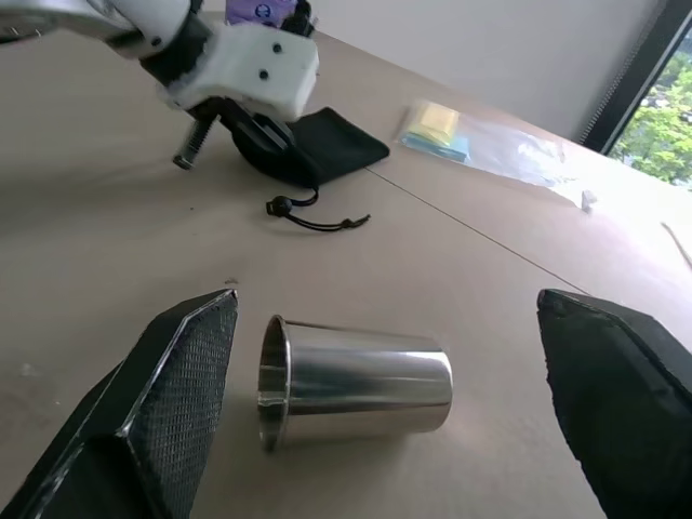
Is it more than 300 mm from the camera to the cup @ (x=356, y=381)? no
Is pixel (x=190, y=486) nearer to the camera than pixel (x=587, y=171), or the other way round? pixel (x=190, y=486)
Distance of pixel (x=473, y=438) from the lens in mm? 213 mm
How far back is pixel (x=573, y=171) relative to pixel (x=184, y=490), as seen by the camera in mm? 462 mm
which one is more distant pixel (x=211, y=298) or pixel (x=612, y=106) pixel (x=612, y=106)
